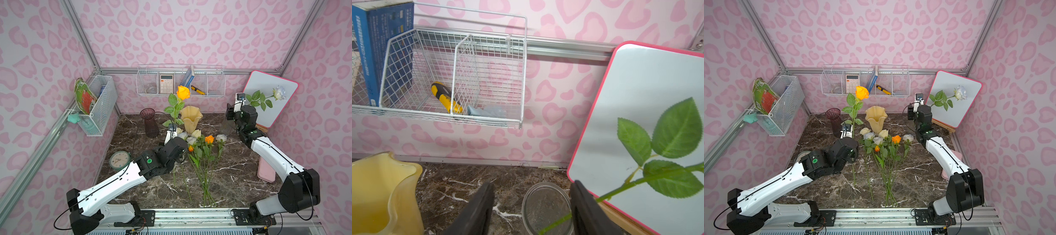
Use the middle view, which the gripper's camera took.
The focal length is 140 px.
[request] To reach the white rose located at (677, 128), how far do I go left or right, up or down, forward or back in metres? A rough figure will do.
[reply] 0.15 right; 0.01 up; 0.06 forward
